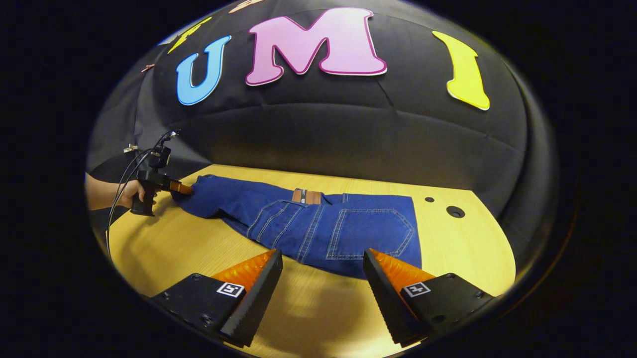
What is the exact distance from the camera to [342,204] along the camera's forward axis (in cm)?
30.4

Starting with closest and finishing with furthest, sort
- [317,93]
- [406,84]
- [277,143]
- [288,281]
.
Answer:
[288,281] < [406,84] < [317,93] < [277,143]

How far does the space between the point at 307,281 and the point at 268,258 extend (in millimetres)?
100

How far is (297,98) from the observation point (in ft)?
1.159

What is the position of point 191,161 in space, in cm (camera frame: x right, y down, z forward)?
(-68.5, -12.9, 64.4)

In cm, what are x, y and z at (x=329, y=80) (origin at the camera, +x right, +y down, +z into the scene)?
(2.3, -27.4, 30.3)

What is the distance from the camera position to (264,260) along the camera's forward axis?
0.118 meters

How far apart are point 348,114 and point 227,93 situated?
394 mm

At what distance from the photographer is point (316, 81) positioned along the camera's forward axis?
1.020ft

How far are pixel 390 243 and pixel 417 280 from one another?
13.0cm

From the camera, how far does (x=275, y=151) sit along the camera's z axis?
0.498m

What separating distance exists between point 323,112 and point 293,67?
16.1 cm

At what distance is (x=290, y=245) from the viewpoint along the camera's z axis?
226mm

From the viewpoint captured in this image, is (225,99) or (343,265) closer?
(343,265)

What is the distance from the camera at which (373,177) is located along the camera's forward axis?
1.518 ft

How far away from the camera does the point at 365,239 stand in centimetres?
21.4

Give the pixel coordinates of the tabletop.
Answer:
(463, 249)

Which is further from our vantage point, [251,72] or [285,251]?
[251,72]
